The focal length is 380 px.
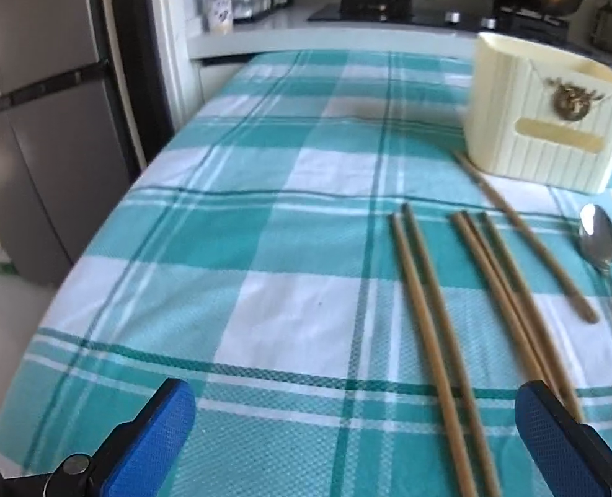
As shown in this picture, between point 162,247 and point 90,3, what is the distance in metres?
0.726

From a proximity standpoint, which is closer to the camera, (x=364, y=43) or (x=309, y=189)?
(x=309, y=189)

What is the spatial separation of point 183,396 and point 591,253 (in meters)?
0.304

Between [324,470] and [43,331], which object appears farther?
[43,331]

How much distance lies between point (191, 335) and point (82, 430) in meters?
0.093

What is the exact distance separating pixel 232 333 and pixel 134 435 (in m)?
0.147

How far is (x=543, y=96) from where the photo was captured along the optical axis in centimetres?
27.5

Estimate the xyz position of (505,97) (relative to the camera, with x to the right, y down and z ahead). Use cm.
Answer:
(17.4, -14.0, 29.2)

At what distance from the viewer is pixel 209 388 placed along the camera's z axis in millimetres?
197

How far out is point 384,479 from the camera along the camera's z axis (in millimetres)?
153

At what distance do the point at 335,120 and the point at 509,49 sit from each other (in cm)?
22.6

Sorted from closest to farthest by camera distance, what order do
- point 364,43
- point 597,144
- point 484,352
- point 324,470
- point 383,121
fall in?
point 324,470
point 484,352
point 597,144
point 383,121
point 364,43

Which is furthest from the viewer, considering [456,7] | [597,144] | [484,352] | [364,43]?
[456,7]

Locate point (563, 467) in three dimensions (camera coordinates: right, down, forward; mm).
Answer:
(60, 52, 65)

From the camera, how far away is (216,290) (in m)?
0.253

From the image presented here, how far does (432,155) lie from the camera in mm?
374

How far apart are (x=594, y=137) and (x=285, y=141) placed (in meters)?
0.322

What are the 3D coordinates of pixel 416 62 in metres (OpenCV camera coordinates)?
(0.200, -0.361, 0.651)

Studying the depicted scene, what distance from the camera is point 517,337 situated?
202mm

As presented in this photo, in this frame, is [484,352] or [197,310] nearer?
[484,352]

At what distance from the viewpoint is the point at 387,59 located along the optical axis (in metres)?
0.663

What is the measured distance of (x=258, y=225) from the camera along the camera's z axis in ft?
0.989

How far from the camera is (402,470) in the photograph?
155mm
